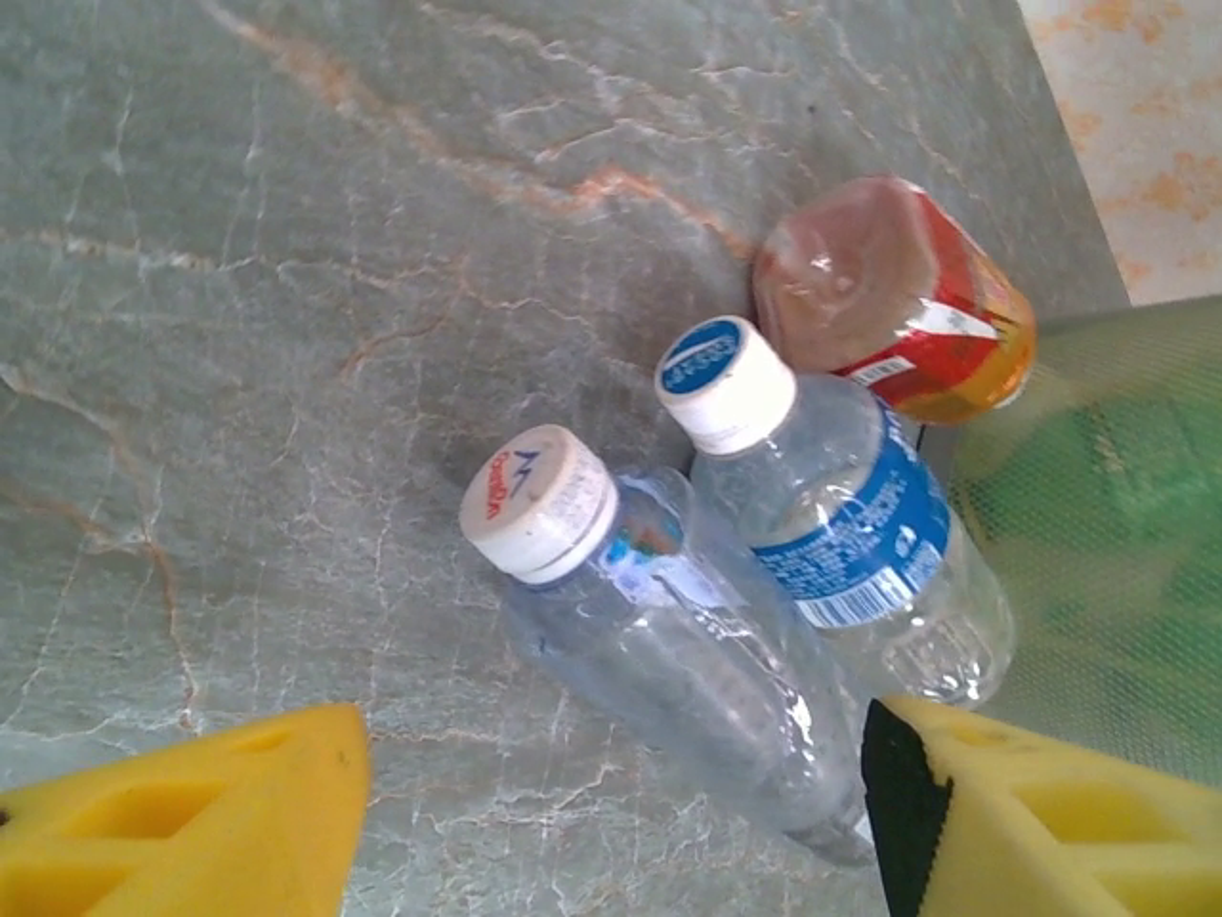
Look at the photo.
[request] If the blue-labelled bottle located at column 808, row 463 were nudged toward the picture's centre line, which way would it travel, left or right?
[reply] left
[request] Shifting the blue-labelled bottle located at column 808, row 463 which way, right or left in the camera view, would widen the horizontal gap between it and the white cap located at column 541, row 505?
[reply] right
